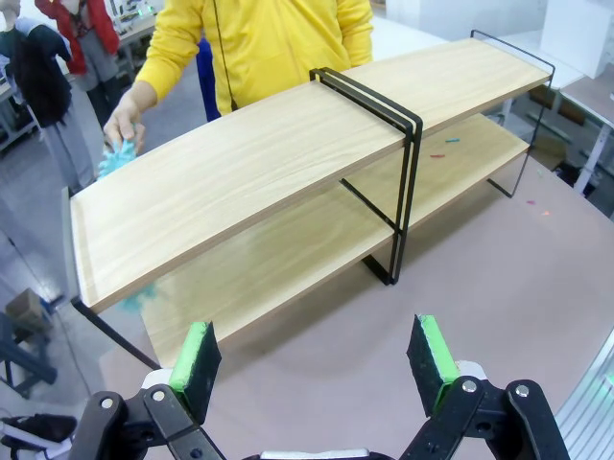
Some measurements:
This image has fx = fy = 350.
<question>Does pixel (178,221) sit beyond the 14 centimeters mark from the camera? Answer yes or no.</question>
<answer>Yes</answer>
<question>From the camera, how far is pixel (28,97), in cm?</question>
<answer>~158.7 centimeters</answer>
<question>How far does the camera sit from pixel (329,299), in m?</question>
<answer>~0.650 meters</answer>
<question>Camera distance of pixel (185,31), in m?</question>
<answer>~0.643 meters</answer>
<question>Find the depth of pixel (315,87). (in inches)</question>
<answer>~19.1 inches</answer>
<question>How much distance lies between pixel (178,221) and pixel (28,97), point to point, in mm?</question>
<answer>~2249 millimeters</answer>
